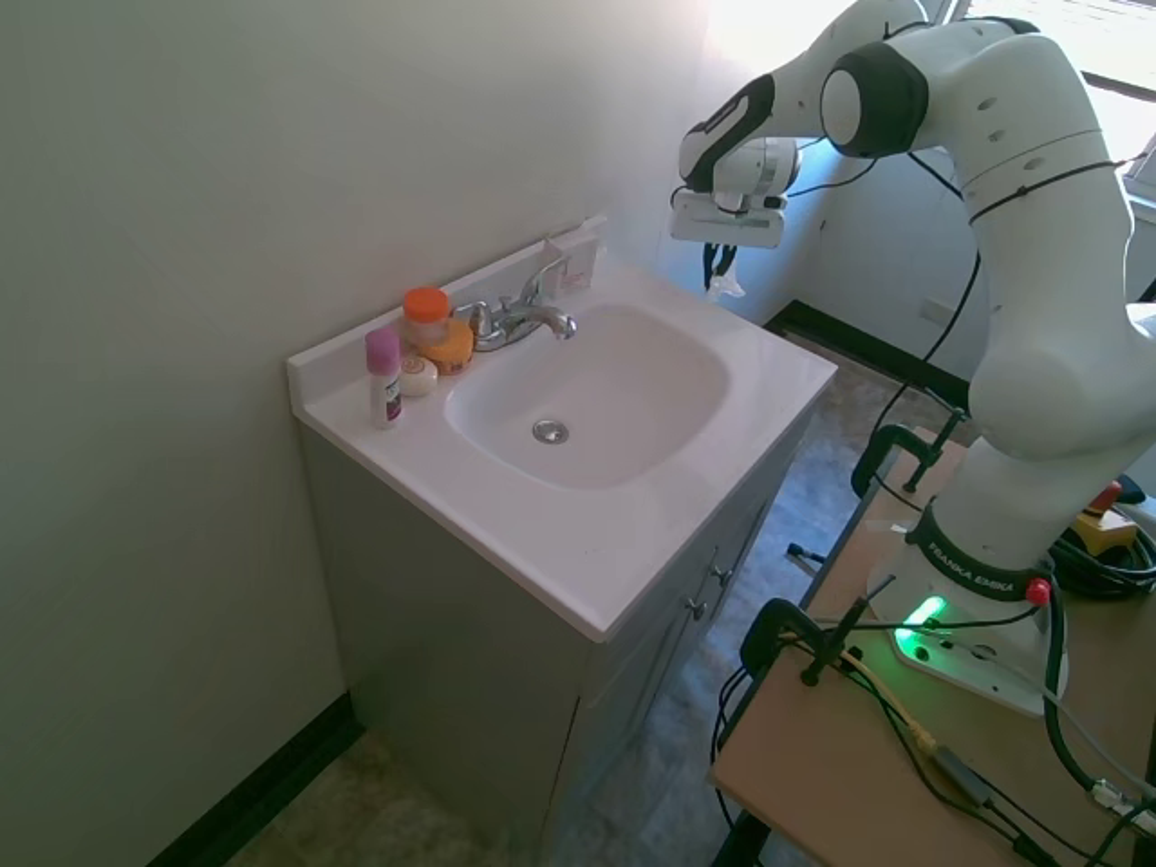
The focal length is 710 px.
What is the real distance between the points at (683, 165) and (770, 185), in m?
0.133
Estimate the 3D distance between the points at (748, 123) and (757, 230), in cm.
33.9
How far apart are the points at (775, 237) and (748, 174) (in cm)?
22.0
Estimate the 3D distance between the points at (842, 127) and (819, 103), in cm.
5.0
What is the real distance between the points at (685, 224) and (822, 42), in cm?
42.4
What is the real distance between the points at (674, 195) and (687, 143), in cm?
16.0
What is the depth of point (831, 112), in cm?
83.2
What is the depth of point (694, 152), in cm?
102.7
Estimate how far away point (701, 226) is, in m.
1.226
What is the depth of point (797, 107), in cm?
85.4
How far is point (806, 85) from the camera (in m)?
0.833
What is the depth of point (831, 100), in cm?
82.0
